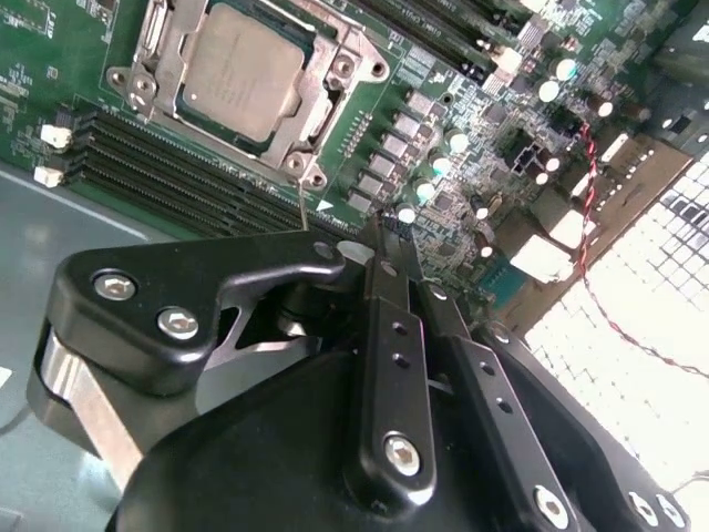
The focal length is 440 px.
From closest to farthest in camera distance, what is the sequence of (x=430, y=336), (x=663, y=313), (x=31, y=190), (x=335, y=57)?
(x=430, y=336), (x=663, y=313), (x=335, y=57), (x=31, y=190)

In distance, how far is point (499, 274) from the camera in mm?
228

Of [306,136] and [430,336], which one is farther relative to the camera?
[306,136]

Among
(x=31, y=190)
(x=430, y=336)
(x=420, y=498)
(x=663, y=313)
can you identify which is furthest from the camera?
(x=31, y=190)

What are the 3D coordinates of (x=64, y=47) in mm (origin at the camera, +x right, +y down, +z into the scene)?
(-118, -88, 178)

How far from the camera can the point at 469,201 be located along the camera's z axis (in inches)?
8.34

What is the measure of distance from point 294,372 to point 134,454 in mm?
29

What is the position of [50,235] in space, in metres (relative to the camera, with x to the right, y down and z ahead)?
(-0.131, -0.012, 0.189)

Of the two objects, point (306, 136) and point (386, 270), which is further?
point (306, 136)

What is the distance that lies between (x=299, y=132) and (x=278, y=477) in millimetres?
153

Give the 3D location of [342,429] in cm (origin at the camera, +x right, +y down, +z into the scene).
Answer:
(-0.2, 2.8, 7.2)

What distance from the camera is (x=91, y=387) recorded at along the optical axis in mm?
68

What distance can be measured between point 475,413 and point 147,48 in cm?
17.8

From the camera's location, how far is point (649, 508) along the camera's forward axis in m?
0.078

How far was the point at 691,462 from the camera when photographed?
4.80 inches

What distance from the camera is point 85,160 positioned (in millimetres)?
198

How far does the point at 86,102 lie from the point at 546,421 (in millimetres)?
213

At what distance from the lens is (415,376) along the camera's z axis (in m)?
0.083

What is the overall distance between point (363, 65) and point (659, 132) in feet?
0.408

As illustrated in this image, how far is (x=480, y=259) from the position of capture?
0.230 meters

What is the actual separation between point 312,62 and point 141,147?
0.088 metres

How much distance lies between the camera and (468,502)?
0.069 meters

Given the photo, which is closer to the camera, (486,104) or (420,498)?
(420,498)
